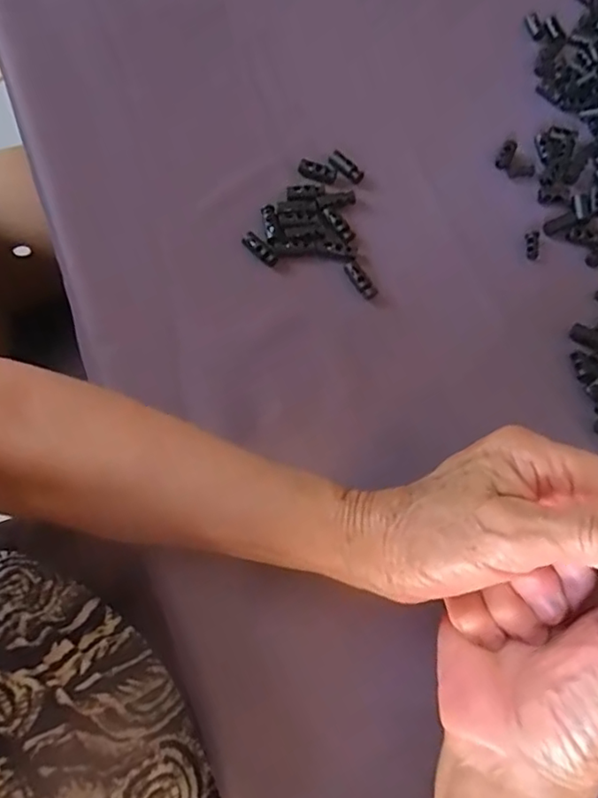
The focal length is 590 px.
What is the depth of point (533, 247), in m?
0.361
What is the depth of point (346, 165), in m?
0.376
